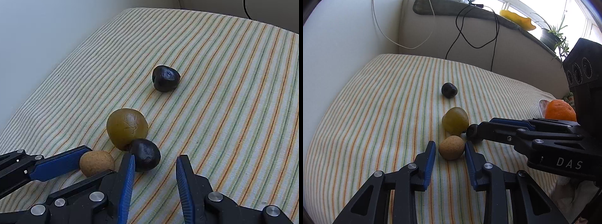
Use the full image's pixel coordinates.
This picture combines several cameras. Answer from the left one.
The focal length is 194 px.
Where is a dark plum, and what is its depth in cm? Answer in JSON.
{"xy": [145, 154], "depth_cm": 12.8}
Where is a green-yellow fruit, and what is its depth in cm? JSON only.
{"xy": [127, 128], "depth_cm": 14.0}
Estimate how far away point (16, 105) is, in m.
0.258
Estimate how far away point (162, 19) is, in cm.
26.2
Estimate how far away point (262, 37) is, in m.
0.178
